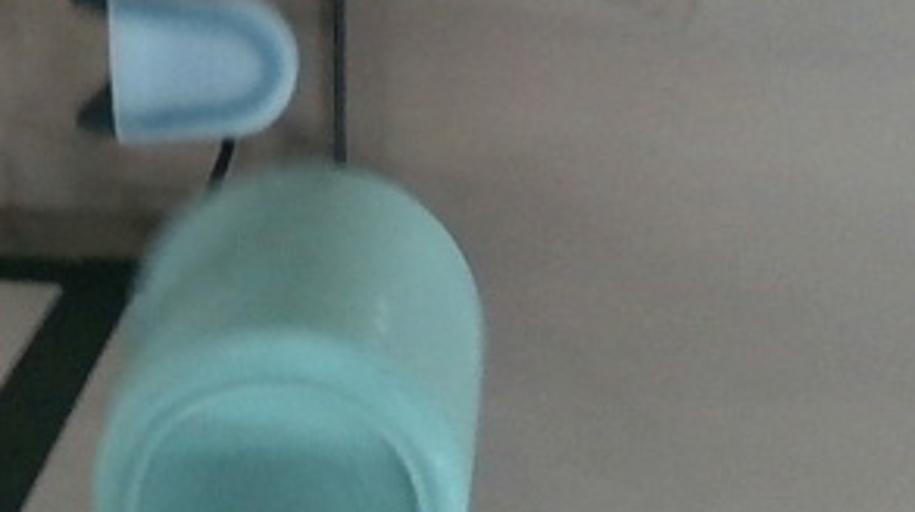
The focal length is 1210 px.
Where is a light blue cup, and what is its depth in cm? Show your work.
Position in the image: (291, 413)
Edges: (116, 391), (474, 450)
Span in pixels = √((474 − 116)² + (450 − 391)²) = 363 px
Real span ≈ 5.7 cm
Depth = focal length × real span ÷ span in pixels = 1210 × 5.7 ÷ 363 = 19.0 cm
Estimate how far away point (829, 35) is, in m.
0.297
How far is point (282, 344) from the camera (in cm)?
18.2
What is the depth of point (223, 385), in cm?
18.3
